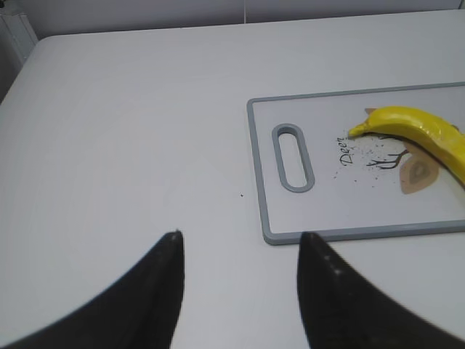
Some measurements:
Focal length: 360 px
how much further forward from the gripper tips to the board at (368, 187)
[m] Format: JSON -> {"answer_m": 0.261}
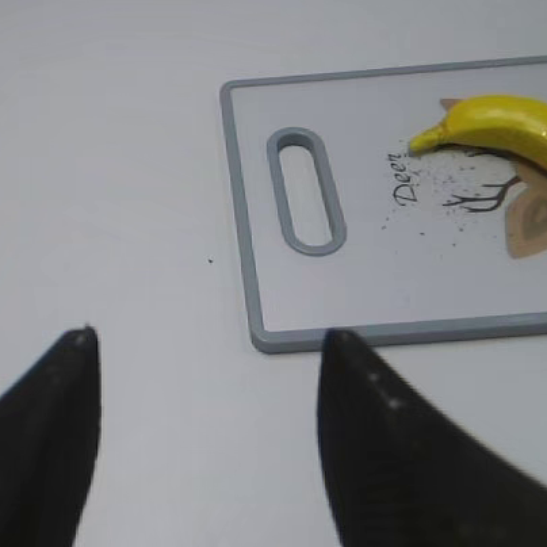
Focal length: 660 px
how much further forward from the gripper tips to the board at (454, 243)
[m] Format: JSON -> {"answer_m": 0.263}
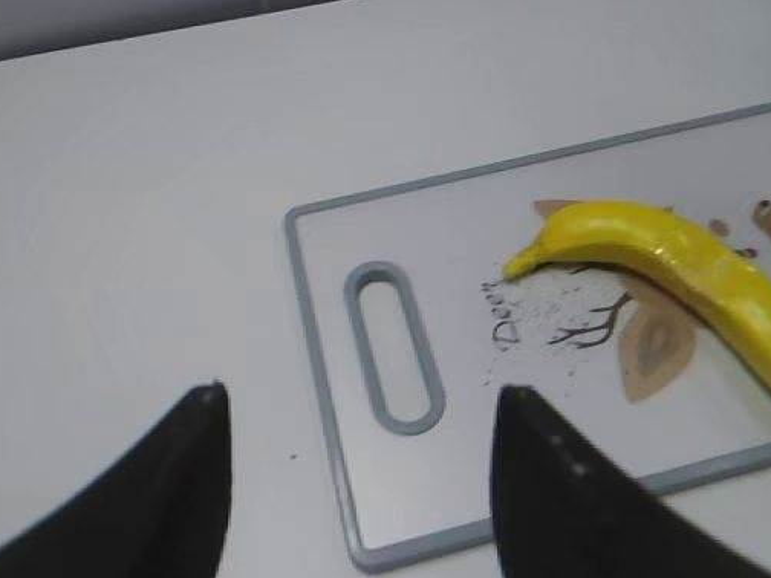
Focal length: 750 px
how much further forward from the gripper tips to the board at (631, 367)
[m] Format: JSON -> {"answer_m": 0.249}
